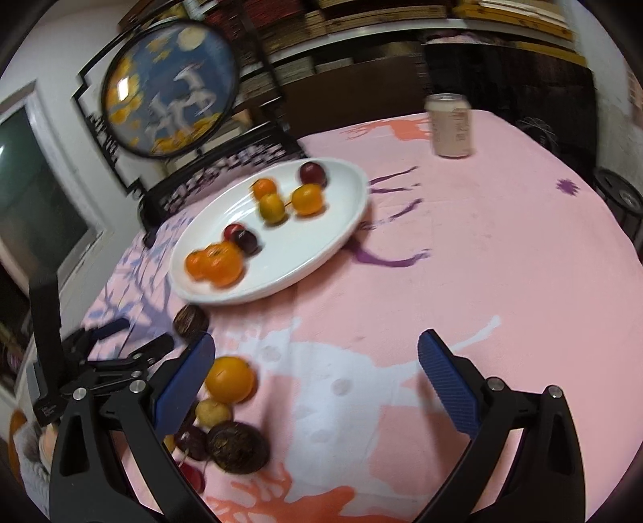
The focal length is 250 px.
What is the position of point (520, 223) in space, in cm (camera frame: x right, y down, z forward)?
(19.6, -3.8, 17.8)

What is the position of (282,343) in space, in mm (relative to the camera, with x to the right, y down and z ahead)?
(-28, 63, 186)

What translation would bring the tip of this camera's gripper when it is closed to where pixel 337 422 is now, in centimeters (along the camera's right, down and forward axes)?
(1.1, 6.3, 0.2)

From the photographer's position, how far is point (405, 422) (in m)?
0.118

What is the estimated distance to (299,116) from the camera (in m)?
1.024

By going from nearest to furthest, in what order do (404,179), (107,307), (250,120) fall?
(404,179) → (107,307) → (250,120)

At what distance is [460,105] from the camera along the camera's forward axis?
0.244 m

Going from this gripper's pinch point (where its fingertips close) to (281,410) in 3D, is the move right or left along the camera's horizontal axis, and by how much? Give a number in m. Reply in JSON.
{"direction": "left", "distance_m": 0.026}

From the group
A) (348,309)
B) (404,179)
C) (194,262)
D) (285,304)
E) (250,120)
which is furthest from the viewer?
(250,120)

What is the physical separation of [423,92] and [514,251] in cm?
101.5

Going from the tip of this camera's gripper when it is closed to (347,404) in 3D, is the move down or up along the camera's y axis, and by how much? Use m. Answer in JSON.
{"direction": "down", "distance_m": 0.054}

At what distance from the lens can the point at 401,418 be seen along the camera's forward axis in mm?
120

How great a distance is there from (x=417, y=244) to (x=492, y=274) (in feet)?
0.241

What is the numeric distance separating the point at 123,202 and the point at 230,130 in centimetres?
74.2

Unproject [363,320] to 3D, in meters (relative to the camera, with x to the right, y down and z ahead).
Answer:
(0.034, 0.043, 0.179)

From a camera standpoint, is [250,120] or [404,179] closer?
[404,179]

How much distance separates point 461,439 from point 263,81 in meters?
1.377

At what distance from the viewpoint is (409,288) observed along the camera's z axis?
7.24 inches

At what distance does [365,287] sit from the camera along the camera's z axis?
0.652ft

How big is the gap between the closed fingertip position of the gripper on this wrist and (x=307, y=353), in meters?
0.054

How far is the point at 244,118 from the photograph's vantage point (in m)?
1.037

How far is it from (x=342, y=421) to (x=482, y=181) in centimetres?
29.1

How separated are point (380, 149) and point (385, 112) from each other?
2.445ft

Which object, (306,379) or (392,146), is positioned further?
(392,146)

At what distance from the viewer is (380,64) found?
77.7 centimetres

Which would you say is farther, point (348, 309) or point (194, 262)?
point (194, 262)

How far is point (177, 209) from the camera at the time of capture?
0.491 metres
